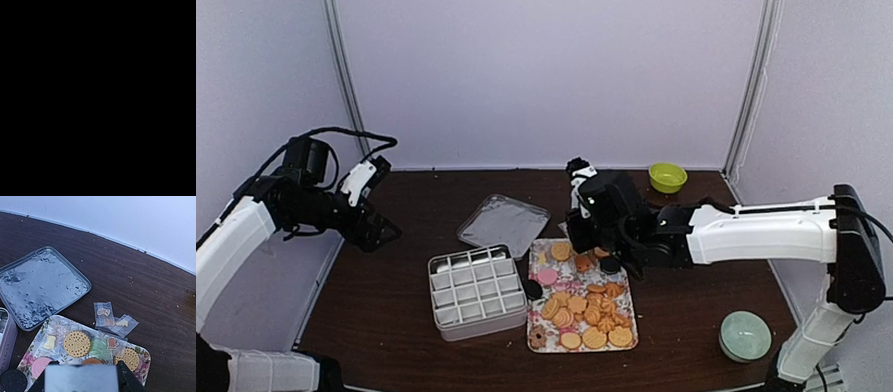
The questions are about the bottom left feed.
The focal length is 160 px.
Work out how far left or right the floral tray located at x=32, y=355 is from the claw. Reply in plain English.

Close to 0.095 m to the left.

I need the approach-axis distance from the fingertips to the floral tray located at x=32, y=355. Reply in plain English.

About 0.115 m.

